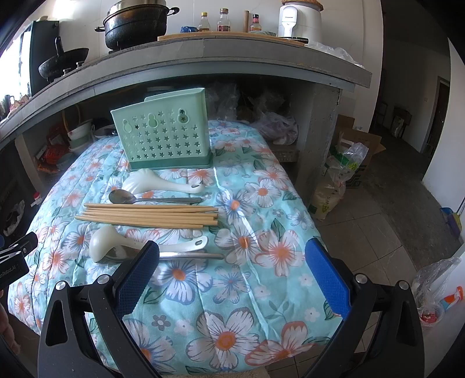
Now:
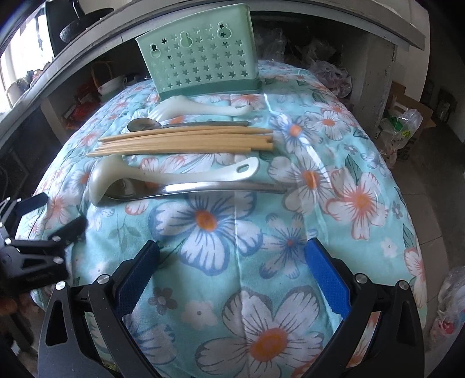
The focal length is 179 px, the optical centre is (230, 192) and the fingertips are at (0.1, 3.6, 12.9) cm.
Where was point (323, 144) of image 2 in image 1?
[255, 213]
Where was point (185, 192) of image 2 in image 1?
[164, 259]
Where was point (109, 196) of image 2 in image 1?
[108, 257]
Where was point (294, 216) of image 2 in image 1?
[233, 266]
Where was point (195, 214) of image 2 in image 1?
[172, 271]
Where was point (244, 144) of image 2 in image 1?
[198, 222]
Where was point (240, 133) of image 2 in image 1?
[195, 212]
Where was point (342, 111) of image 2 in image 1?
[277, 176]
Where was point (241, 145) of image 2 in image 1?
[196, 223]
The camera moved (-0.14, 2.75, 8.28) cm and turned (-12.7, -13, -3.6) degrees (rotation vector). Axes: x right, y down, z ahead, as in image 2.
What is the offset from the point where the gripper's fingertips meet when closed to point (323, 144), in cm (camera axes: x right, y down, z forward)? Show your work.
Same point in image 1: (255, 213)
Lens distortion: too large to triangulate
Depth by eye ≈ 16.0 cm
Right of the camera ≈ 9.5 cm
Down from the camera ≈ -4.9 cm
From the fingertips = (right, down, depth) - fingertips = (9.5, -4.9, 16.0) - (0.1, 3.6, 12.9) = (9.4, -8.5, 3.1) cm
Would closing now pinch that exact spot? no
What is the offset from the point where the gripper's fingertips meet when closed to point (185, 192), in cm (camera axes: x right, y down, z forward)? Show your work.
Same point in image 1: (164, 259)
Lens distortion: too large to triangulate
Depth by eye ≈ 12.6 cm
Right of the camera = (x - centre x) * depth / focal length = (185 - 230) * 12.6 / 179 = -3.2 cm
Down from the camera = (y - centre y) * depth / focal length = (192 - 192) * 12.6 / 179 = 0.0 cm
From the fingertips = (right, down, depth) - fingertips = (-3.2, 0.0, 12.6) - (0.1, 3.6, 12.9) = (-3.3, -3.6, -0.3) cm
Would closing now pinch that exact spot? no
